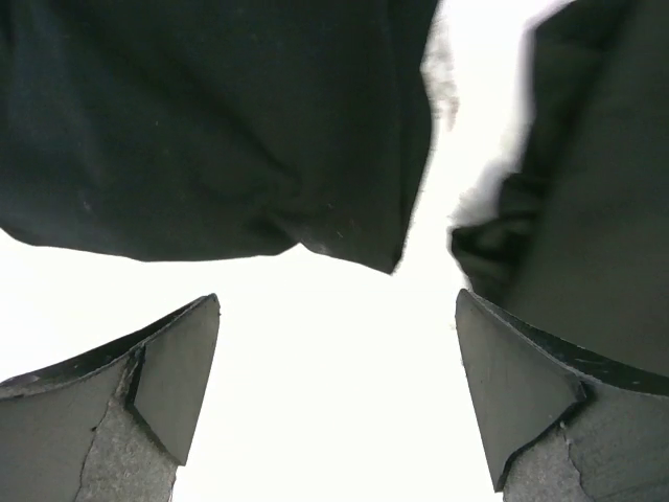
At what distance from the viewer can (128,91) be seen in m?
0.188

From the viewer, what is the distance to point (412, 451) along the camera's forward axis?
0.328m

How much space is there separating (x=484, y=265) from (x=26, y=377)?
209 millimetres

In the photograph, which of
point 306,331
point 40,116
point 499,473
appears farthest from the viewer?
point 306,331

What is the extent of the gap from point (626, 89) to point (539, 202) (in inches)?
2.34

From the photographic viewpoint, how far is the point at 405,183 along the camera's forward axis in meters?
0.206

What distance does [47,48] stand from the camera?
18.6cm

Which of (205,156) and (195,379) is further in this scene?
(205,156)

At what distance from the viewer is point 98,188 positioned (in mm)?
207

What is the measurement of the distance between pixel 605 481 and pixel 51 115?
9.93 inches

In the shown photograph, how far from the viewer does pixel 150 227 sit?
0.217m

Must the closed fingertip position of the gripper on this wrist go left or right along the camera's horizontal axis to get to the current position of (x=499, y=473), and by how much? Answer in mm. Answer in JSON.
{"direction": "right", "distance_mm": 45}

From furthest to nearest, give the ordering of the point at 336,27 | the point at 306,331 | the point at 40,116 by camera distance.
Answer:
the point at 306,331 → the point at 40,116 → the point at 336,27

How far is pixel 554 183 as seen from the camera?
20.1 cm

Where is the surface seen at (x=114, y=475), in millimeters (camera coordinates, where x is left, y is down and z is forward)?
(45, 44, 80)

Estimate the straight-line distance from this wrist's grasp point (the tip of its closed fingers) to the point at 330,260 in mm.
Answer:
139

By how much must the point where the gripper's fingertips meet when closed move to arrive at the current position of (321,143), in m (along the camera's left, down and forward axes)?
(0.007, -0.068, 0.038)

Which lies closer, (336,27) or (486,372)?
(486,372)

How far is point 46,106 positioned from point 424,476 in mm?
360

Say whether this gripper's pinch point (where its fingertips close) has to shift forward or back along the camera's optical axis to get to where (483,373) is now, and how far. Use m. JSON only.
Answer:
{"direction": "back", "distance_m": 0.029}

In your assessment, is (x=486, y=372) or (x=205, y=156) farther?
(x=205, y=156)

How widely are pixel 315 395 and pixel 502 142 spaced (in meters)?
0.233

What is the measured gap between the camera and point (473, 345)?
13.0 centimetres

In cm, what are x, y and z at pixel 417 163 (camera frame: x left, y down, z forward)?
(-3.9, -4.5, 20.5)

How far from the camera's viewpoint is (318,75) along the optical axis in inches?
6.70

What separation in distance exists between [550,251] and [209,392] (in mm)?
294

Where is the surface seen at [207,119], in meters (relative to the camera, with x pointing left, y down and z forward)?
(0.063, -0.063, 0.193)
